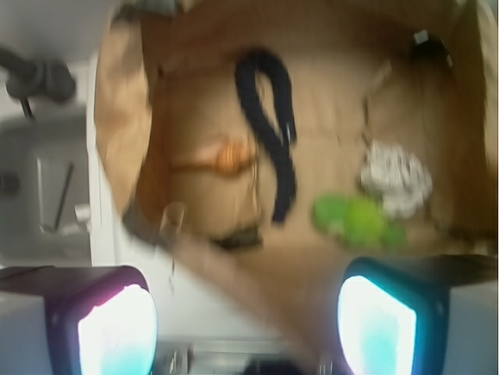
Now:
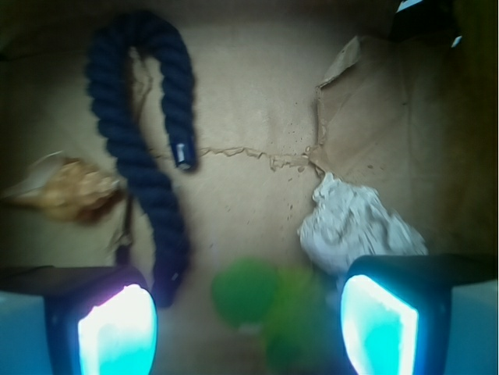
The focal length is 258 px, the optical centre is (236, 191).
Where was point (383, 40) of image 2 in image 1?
[405, 60]
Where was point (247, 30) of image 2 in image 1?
[321, 58]
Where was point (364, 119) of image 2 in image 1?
[394, 109]
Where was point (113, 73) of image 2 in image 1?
[251, 88]
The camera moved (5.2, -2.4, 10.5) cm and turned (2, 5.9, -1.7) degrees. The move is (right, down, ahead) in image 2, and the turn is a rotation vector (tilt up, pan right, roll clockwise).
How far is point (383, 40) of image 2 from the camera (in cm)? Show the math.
Match in image 1: (405, 60)
Lens distortion: too large to triangulate
Depth ≈ 13.1 cm
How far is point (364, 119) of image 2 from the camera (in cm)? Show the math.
Match in image 1: (394, 109)
Lens distortion: too large to triangulate
Depth ≈ 13.4 cm
